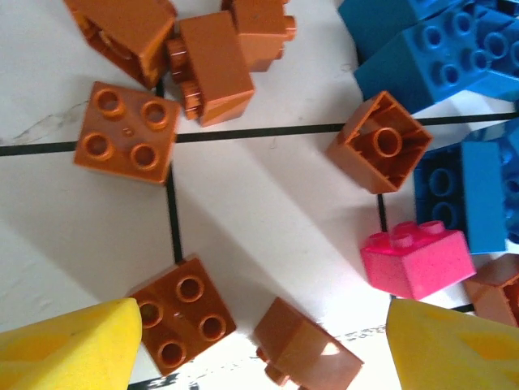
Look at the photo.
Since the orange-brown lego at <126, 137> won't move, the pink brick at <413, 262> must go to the left in the image to meet it.
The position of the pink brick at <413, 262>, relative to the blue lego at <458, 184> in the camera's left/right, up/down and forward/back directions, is 2.9 cm to the left, 3.1 cm down and 1.7 cm back.
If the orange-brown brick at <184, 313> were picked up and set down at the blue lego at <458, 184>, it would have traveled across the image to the right.
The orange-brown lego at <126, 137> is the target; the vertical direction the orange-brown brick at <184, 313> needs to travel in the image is up.
